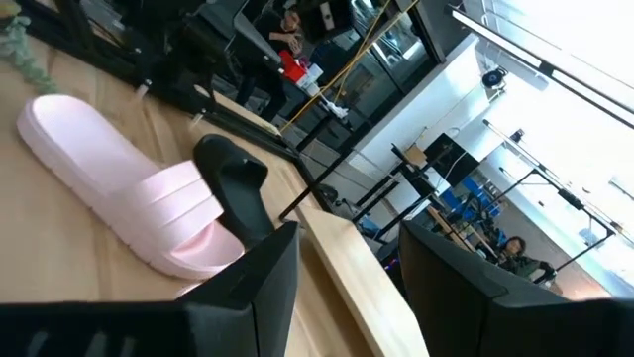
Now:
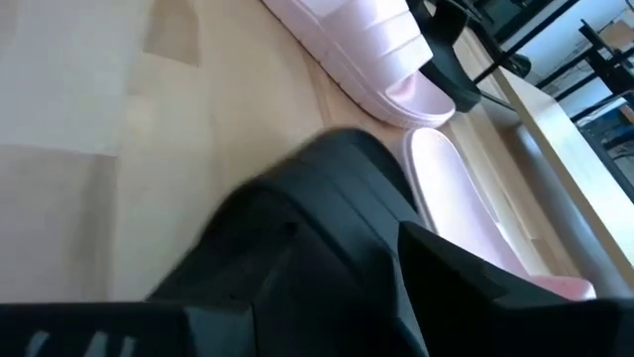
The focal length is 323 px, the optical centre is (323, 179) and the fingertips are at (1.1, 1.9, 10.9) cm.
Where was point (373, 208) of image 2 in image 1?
out of view
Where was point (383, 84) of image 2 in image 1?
[168, 247]
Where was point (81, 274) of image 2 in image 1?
out of view
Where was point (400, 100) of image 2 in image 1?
[187, 256]
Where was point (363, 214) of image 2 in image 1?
out of view
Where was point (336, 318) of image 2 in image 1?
out of view
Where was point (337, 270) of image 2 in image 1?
out of view
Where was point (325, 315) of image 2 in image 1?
out of view
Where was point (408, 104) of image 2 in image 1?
[194, 259]
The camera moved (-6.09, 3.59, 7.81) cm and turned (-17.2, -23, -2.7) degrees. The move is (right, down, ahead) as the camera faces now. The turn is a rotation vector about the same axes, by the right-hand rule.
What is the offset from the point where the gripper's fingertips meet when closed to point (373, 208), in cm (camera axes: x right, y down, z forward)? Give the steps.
Same point in image 1: out of view, so can't triangulate
Depth by eye: about 11.8 cm
Right of the camera = (x - centre x) * depth / focal length = (373 - 323) * 11.8 / 323 = 1.8 cm
Down from the camera = (y - centre y) * depth / focal length = (208 - 179) * 11.8 / 323 = 1.1 cm
From the fingertips = (right, down, depth) - fingertips = (1.8, 1.1, 11.8) - (1.1, 1.9, 10.9) = (0.7, -0.8, 0.9) cm
If I closed now, would that point be between the fingertips? maybe
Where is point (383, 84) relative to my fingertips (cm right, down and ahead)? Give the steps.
Same point in image 1: (168, 247)
Lens distortion: small
With the camera's turn undone = (168, 247) rotated by (17.2, 23, 2.7) degrees = (309, 142)
Parallax in x = 309 - 383 = -74 px
Pixels from centre = 309 - 323 = -14 px
Depth = (focal length * move right - pixels from centre * move ahead) / parallax = (323 * (-6.09) - (-14) * 7.81) / (-74) = (-1967.07 - (-109.34)) / (-74) = -1857.73 / (-74) = 25.1 cm
Right of the camera = (x - centre x) * depth / focal length = (383 - 323) * 25.1 / 323 = 4.7 cm
Down from the camera = (y - centre y) * depth / focal length = (84 - 179) * 25.1 / 323 = -7.4 cm
From the fingertips = (right, down, depth) - fingertips = (4.7, -7.4, 25.1) - (1.1, 1.9, 10.9) = (3.6, -9.3, 14.2) cm
If I closed now, would that point be between the fingertips? no
